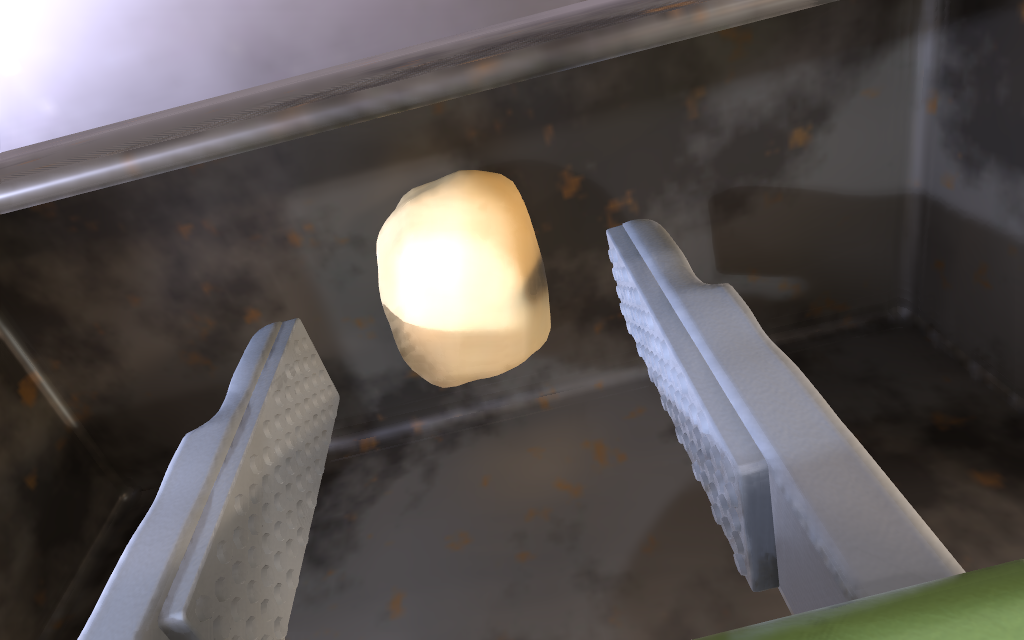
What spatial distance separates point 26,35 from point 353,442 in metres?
0.117

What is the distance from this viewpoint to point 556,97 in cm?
14.4

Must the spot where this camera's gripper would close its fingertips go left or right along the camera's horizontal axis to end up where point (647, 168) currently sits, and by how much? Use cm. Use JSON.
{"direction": "right", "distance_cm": 4.2}

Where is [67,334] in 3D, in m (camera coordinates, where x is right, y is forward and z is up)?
(-0.108, 0.162, -0.004)

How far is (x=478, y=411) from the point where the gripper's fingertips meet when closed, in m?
0.048

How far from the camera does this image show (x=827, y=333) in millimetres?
179

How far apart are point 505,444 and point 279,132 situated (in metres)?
0.119

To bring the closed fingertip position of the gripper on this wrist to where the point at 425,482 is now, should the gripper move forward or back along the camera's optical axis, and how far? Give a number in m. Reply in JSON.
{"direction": "forward", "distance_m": 0.022}

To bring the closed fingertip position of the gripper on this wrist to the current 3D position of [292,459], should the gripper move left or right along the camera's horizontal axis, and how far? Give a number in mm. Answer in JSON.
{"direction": "left", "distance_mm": 27}

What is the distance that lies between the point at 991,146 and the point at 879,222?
3.2cm

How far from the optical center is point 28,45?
0.133 meters

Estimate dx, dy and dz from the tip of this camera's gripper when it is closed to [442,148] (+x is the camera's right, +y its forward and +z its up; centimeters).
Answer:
(-0.5, 0.2, 3.4)

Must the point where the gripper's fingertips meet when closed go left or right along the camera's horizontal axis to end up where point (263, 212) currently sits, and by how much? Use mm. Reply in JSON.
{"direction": "left", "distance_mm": 46}

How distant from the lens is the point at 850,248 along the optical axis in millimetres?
169

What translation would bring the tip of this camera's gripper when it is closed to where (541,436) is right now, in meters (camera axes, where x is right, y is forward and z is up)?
(0.018, 0.026, -0.034)

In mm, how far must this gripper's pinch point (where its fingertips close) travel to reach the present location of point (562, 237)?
31

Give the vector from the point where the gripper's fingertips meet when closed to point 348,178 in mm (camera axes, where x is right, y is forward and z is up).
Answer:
(-26, 3, 28)

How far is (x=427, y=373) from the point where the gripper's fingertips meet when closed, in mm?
19

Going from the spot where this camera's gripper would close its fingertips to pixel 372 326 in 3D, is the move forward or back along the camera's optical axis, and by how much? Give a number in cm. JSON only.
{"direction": "forward", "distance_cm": 2.2}

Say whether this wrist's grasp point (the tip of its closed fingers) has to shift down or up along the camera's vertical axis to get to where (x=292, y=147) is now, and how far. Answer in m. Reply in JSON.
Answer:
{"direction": "up", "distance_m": 0.033}
